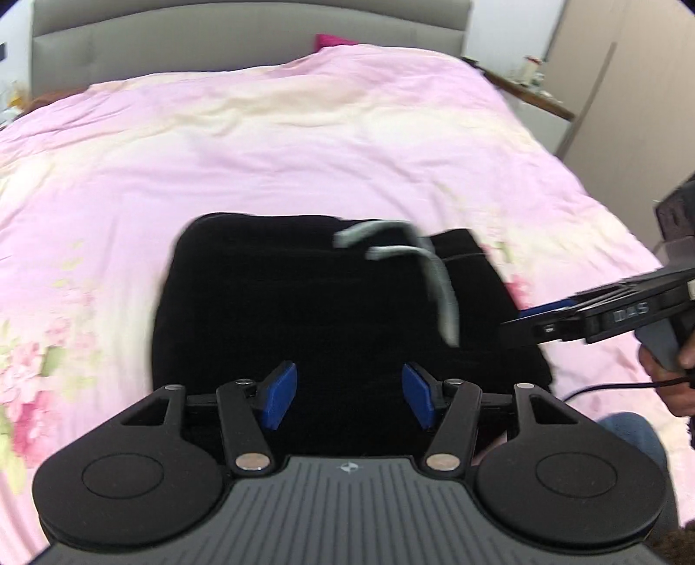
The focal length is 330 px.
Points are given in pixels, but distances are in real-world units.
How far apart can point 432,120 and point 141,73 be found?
0.932 metres

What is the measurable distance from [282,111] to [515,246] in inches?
18.92

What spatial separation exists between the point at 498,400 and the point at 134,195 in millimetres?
471

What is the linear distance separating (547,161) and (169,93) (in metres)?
0.958

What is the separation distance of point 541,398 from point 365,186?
43.1cm

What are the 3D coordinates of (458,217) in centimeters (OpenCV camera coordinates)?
(16.4, -11.2, 45.5)

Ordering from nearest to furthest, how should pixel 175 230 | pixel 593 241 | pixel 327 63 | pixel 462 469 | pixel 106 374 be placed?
pixel 462 469, pixel 106 374, pixel 175 230, pixel 593 241, pixel 327 63

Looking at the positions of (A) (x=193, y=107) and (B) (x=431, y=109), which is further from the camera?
(B) (x=431, y=109)

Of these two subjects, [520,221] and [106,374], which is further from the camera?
[520,221]

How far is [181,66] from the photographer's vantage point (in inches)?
29.94

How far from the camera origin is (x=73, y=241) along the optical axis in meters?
0.293

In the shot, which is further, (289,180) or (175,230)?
(289,180)

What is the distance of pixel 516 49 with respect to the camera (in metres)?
1.311

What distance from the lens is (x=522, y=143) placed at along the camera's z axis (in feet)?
2.386

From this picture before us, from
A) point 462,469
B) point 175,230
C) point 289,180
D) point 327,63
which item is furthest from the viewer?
point 327,63

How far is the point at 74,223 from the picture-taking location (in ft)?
1.014

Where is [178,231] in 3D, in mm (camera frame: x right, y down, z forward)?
(-200, -71, 339)

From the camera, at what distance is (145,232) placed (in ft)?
1.077

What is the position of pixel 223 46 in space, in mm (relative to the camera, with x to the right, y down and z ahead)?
(-414, -814, 783)

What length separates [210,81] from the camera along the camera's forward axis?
0.628 metres

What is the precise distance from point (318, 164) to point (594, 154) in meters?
1.855

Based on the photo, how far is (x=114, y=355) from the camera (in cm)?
22.9

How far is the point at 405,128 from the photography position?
2.027 feet
